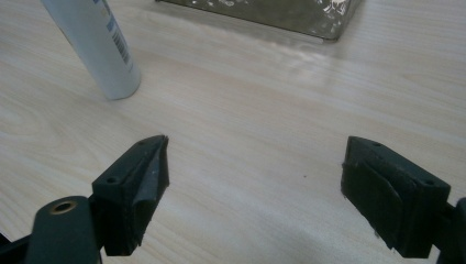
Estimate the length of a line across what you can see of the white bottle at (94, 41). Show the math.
Actual span: about 3.7 cm
Edge pixels: (77, 53), (117, 26)
Span in pixels = sqrt((117 - 77)^2 + (53 - 26)^2) = 48 px
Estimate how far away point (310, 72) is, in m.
0.222
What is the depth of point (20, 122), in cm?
20.7
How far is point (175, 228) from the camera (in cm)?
14.5
